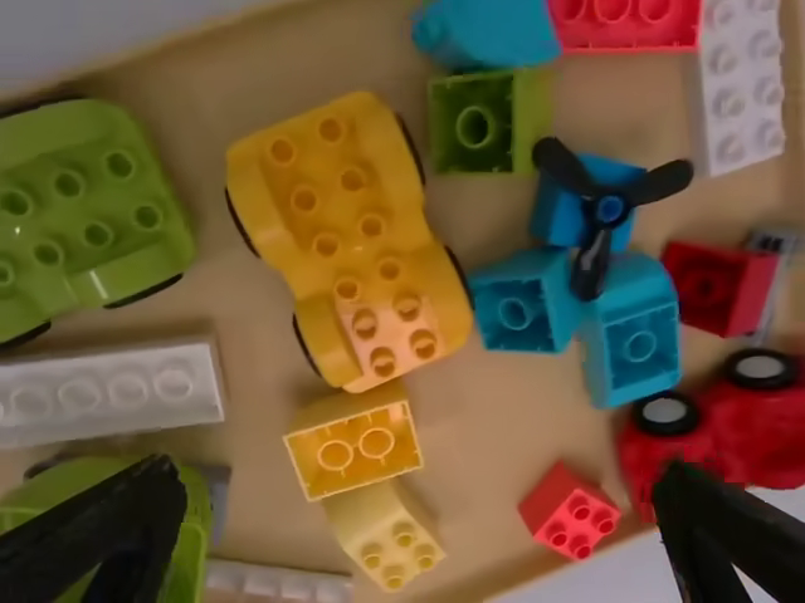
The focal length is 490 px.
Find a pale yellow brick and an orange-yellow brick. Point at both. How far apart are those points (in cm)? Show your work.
Pale yellow brick: at (384, 534), depth ≈ 20.8 cm
Orange-yellow brick: at (355, 444), depth ≈ 18.7 cm
Gap in the image plane ≈ 4.6 cm
Depth gap = 20.8 - 18.7 = 2.1 cm
Straight-line distance = sqrt(gap in the image plane^2 + depth gap^2) = sqrt(4.6^2 + 2.1^2) = 5.1 cm
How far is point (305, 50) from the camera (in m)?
0.17
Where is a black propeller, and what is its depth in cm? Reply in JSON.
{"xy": [596, 207], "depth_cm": 17.0}
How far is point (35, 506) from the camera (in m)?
0.15
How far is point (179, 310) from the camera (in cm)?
18.6
